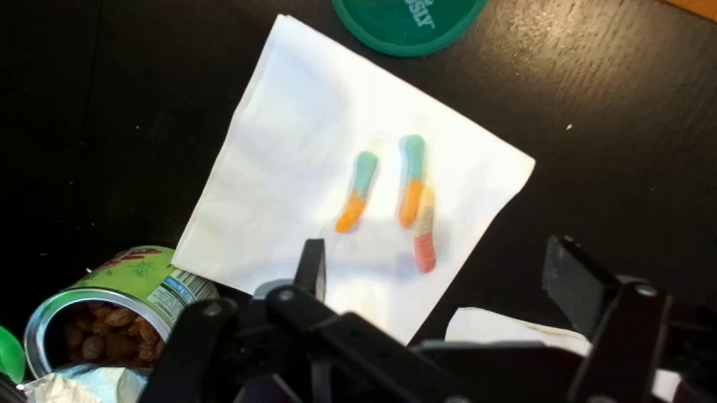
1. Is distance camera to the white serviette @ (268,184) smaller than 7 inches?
no
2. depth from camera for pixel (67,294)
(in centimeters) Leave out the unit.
21.8
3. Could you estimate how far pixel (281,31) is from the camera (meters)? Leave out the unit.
0.228
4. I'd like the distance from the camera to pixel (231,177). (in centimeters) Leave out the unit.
25.4
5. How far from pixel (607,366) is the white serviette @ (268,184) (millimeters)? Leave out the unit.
208
